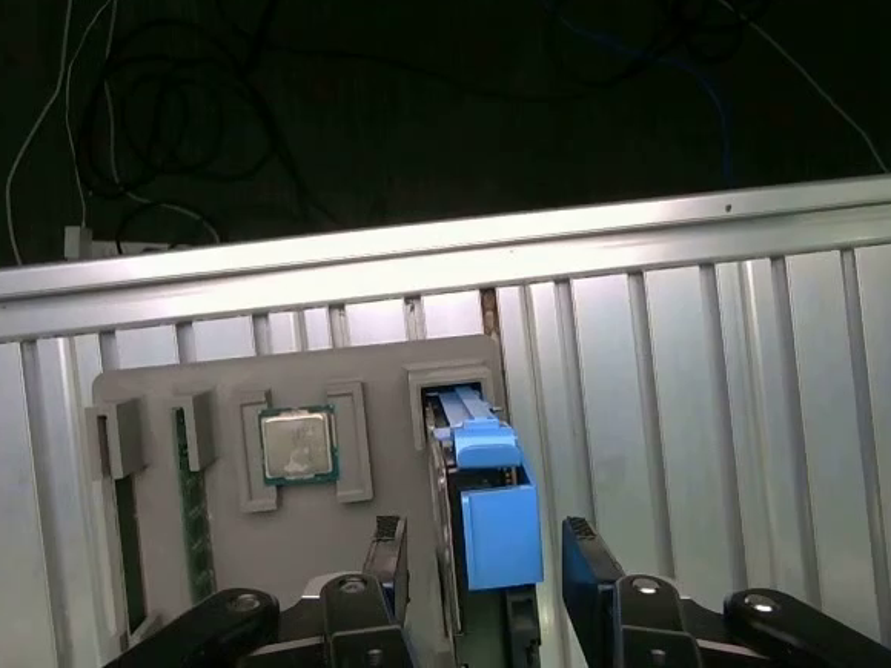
Q1. Placing a thin print of this photo face up on a lightbox and looking down, which side would the processor chip near x=298, y=436 appear on: right or left?
A1. left

Q2. With columns numbered from the left edge, is the column shift that would bring the processor chip near x=298, y=436 to the centre positive or negative?
A2. positive

